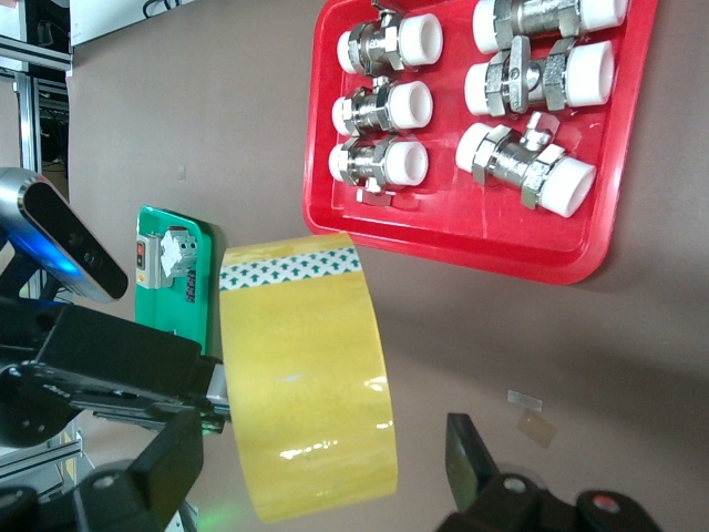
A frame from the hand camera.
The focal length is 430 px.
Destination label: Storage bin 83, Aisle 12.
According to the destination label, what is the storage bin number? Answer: The storage bin number is 83.
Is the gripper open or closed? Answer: Open
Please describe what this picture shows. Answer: A robotic gripper is positioned over a grey surface with a red tray of metal fittings with white ends, a small green tray holding pale components, and a wide yellow strip with a patterned band.
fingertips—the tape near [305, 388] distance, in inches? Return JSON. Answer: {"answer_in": 1.1}
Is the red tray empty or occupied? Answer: Occupied
